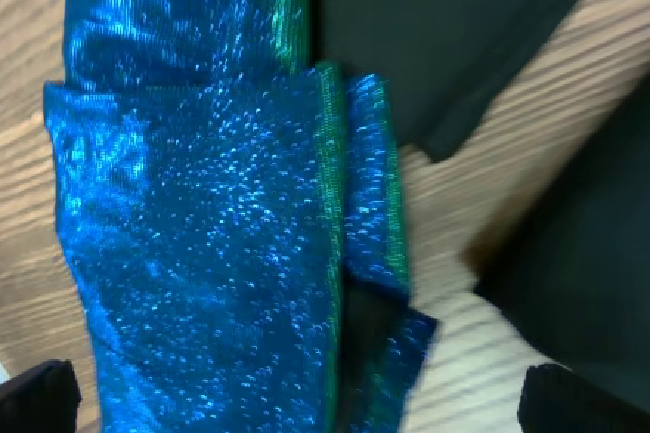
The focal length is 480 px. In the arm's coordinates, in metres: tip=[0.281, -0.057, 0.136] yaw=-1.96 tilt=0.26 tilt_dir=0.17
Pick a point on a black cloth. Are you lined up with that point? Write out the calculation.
Black cloth: at (630, 281)
Where the gripper would land: (341, 220)
Error right in the picture ≈ 0.123 m
Error up in the picture ≈ -0.015 m
Picture right, in the arm's axes = (cos(yaw), sin(yaw)) = (cos(-1.96), sin(-1.96)) = (-0.379, -0.925)
Picture up, in the arm's axes = (-sin(yaw), cos(yaw)) = (0.925, -0.379)
Move = error right * picture right + error up * picture up = 0.123 * (-0.379, -0.925) + (-0.015) * (0.925, -0.379) = (-0.060, -0.108) m
New position = tip + move = (0.281, -0.057) + (-0.060, -0.108) = (0.221, -0.165) m
Length of the move = sqrt((-0.060)^2 + (-0.108)^2) = 0.124 m
Lined up (within 0.02 m)? 0.124 >= 0.02, so no
